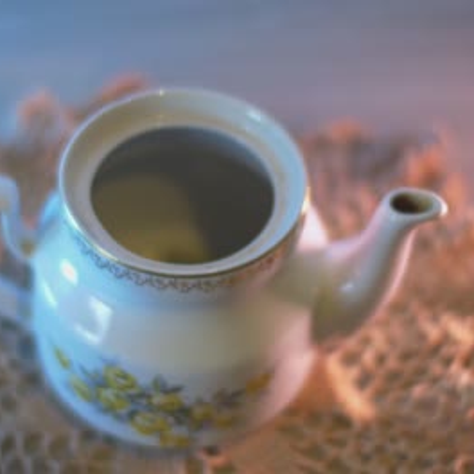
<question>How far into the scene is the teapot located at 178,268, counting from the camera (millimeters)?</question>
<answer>546 mm</answer>
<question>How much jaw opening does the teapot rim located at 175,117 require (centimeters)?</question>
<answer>10.0 cm</answer>
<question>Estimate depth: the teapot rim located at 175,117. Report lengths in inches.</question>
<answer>23.6 in</answer>
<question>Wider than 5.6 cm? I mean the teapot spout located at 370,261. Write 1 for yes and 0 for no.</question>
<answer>0</answer>
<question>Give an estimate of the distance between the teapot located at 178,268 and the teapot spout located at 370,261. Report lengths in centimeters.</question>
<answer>8.2 cm</answer>
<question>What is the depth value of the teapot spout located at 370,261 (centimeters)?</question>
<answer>57.7 cm</answer>
